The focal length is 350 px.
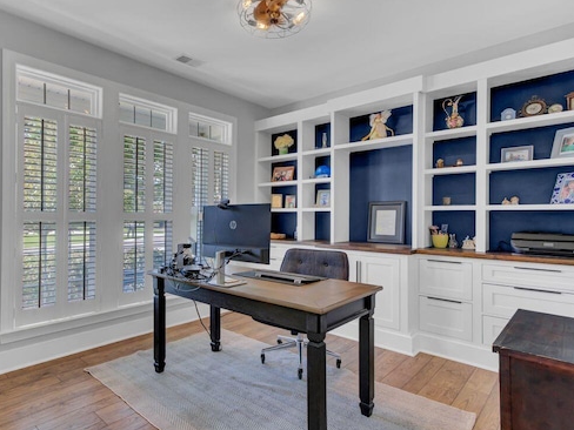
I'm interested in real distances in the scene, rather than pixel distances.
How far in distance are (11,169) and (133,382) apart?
72.3 inches

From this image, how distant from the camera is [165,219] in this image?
11.8 feet

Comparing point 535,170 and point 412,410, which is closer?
point 412,410

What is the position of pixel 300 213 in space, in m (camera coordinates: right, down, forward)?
(0.15, -0.02, 4.32)

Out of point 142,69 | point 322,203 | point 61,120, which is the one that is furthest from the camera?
point 322,203

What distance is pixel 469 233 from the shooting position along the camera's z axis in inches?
138

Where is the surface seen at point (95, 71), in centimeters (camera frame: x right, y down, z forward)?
(-173, -130, 304)

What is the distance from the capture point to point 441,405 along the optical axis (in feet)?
7.64

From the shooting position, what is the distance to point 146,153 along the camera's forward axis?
343 cm

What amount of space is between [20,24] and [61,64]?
1.21 ft

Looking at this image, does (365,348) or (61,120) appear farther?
(61,120)

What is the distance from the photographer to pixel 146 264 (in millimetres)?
3439

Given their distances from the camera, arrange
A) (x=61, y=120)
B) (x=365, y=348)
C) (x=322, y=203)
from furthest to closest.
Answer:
(x=322, y=203)
(x=61, y=120)
(x=365, y=348)

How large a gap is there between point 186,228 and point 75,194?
47.3 inches

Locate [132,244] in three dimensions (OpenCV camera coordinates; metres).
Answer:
(-1.51, 0.29, 3.30)

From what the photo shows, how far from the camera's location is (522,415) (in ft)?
4.38

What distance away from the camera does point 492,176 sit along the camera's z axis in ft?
11.1

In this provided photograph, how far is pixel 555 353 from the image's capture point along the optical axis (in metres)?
1.33

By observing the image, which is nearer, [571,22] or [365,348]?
[365,348]

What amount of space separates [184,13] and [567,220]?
3.42 metres

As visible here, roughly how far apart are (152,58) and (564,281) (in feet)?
12.7

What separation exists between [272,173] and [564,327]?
3.78 m

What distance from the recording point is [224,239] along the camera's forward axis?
2.39 m
